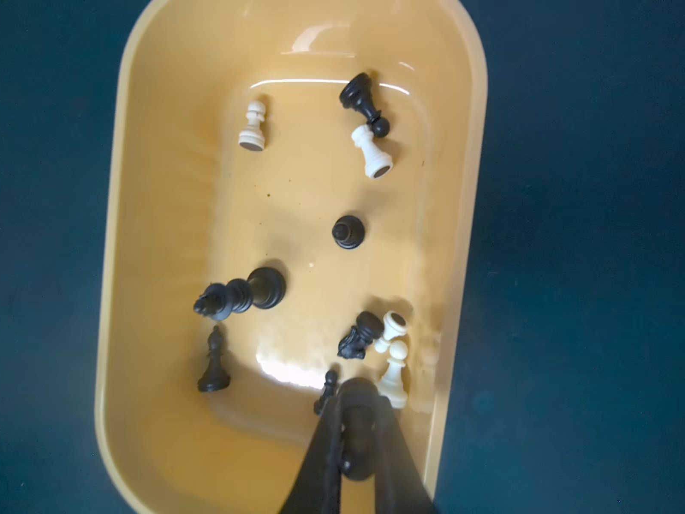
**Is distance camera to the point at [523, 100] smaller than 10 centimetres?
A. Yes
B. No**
B. No

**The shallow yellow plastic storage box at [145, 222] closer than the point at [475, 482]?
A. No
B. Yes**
B. Yes

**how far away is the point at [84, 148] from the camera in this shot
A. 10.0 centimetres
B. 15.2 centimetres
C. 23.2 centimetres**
C. 23.2 centimetres

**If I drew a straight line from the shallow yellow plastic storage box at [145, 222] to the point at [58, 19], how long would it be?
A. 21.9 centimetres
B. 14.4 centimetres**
A. 21.9 centimetres

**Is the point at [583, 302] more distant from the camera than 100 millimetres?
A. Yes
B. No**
A. Yes

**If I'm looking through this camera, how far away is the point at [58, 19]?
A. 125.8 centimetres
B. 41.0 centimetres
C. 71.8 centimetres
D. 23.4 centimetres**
D. 23.4 centimetres

